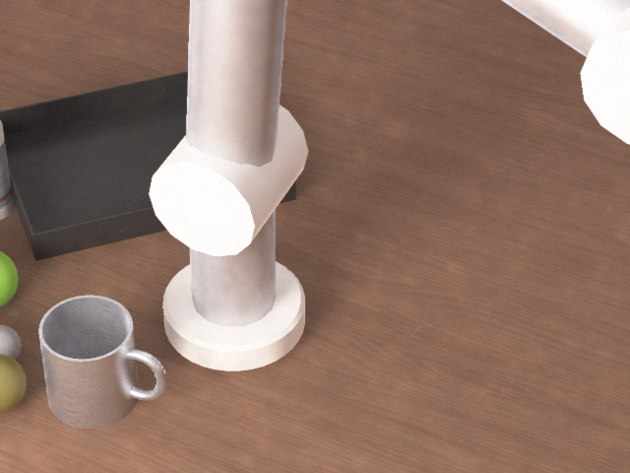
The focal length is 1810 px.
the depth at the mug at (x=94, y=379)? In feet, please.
5.5 ft
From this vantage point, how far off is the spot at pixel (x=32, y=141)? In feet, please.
6.6 ft
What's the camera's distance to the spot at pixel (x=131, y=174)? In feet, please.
6.5 ft
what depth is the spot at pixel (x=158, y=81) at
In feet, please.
6.7 ft
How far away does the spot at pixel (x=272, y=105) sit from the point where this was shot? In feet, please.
5.2 ft
